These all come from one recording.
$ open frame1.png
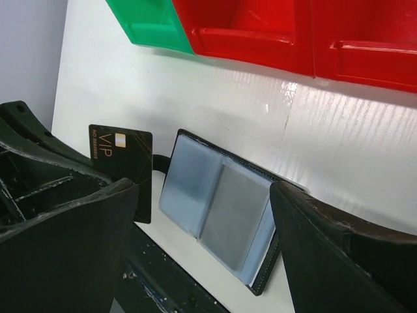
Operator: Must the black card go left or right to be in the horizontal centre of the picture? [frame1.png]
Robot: right
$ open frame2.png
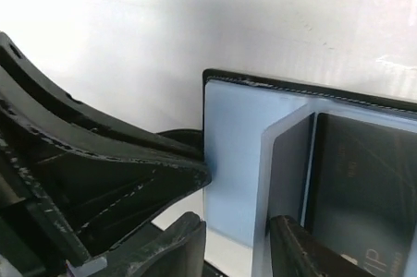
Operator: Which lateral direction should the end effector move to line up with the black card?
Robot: right
